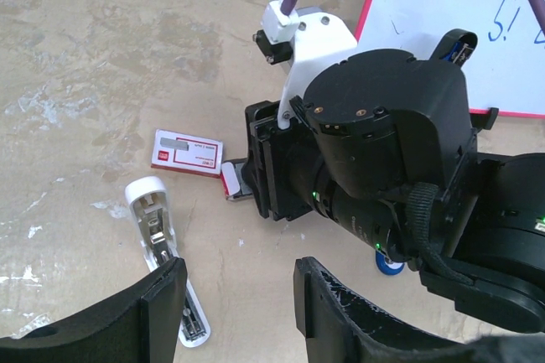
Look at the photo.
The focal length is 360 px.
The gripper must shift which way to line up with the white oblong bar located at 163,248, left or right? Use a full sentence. The lateral correction needed for the white oblong bar located at 163,248 is to the left.
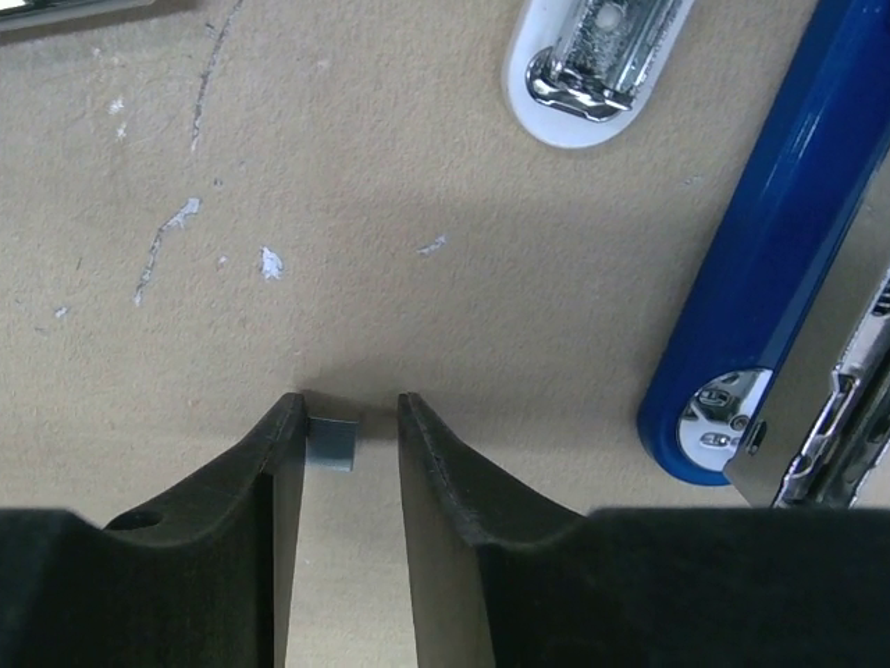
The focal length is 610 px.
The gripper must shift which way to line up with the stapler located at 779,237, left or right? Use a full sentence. The lateral correction needed for the stapler located at 779,237 is to the right.
